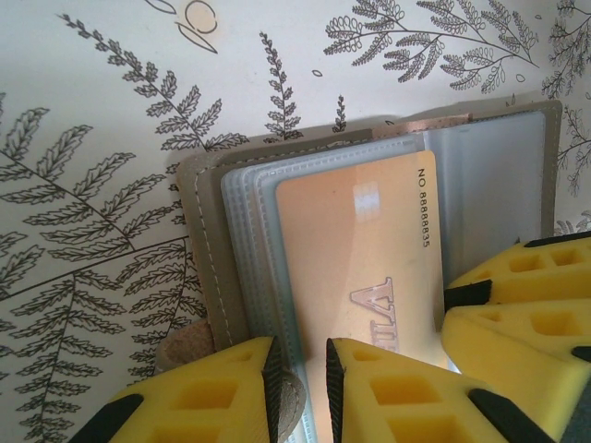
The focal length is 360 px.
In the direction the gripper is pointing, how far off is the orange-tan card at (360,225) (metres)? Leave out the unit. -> 0.020
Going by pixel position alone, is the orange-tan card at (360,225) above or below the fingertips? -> above
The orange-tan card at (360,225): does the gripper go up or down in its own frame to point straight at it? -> up
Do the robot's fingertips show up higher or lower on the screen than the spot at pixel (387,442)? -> higher
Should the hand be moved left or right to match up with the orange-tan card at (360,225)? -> right
